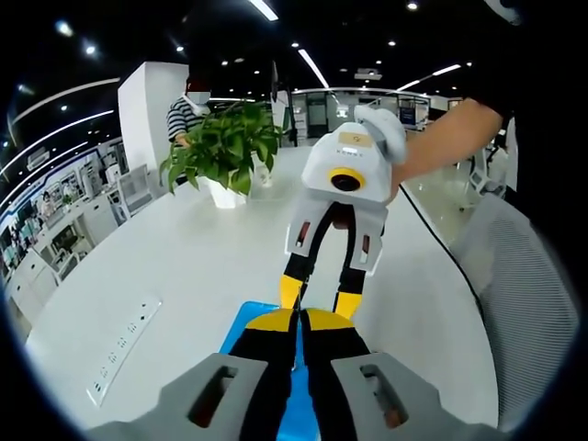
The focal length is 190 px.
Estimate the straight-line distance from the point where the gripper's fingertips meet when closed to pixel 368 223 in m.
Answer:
0.102

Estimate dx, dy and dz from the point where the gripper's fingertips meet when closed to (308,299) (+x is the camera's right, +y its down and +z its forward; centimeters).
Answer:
(1.4, 6.6, 17.7)

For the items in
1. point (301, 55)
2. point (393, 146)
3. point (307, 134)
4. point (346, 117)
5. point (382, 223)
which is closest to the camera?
point (393, 146)

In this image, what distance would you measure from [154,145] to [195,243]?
2.774 m

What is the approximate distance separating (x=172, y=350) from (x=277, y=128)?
63.4 centimetres

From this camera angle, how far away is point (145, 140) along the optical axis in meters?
2.088

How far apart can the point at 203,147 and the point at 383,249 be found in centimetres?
52.3

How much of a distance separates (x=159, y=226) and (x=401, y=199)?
0.836 meters

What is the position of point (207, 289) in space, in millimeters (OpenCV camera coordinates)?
(-168, 129, 318)

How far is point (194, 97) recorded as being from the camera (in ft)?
3.597

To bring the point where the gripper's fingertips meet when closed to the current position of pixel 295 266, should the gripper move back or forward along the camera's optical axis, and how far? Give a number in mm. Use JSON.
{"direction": "forward", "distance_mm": 61}

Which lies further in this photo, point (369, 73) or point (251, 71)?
point (369, 73)

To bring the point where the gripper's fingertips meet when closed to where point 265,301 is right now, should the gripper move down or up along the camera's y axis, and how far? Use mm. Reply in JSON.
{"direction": "down", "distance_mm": 73}

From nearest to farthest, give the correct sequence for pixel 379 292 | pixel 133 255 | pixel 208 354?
1. pixel 208 354
2. pixel 379 292
3. pixel 133 255

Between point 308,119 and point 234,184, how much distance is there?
20.180ft

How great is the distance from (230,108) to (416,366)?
70.9 centimetres

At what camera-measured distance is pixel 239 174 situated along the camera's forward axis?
51.8cm

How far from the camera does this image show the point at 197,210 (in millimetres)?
643

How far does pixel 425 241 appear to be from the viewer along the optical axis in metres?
0.374

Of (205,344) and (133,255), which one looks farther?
(133,255)

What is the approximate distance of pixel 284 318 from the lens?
0.096m

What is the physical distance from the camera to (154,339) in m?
0.210

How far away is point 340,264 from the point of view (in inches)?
13.95

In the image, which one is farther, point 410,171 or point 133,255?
point 133,255

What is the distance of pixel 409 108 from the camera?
4491 millimetres

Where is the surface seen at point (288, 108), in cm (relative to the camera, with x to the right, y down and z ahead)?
(-8.3, -108.6, 166.0)

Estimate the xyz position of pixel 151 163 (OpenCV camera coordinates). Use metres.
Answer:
(-2.252, -0.875, 2.266)
